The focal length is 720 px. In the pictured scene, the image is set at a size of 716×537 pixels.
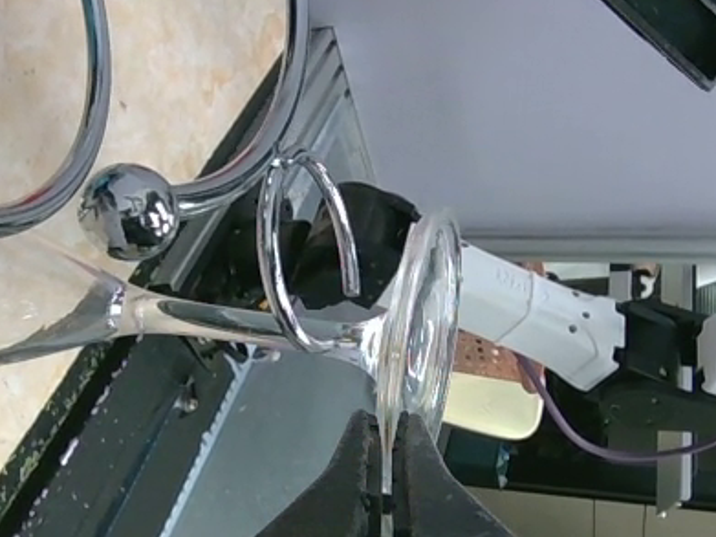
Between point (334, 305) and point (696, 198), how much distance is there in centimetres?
49.4

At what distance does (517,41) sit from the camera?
2.441 ft

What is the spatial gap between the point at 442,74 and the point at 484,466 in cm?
366.0

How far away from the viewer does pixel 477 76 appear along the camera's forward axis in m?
0.78

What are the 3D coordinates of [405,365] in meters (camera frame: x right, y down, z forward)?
(0.010, 0.020, 0.143)

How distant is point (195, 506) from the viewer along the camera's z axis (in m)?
0.55

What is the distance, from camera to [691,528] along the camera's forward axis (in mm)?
3904

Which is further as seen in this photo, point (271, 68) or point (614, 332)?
point (271, 68)

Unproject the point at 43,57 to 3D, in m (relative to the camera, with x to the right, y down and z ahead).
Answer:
(-0.179, -0.119, 0.425)

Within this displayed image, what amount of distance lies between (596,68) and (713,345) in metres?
0.34

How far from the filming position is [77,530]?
0.44 meters

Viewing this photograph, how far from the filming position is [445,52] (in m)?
0.78

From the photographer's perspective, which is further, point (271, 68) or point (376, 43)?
point (376, 43)

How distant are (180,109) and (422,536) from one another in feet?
1.67

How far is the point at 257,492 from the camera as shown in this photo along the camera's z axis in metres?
0.64

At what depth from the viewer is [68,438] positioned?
0.44 meters

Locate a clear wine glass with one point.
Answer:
(418, 327)
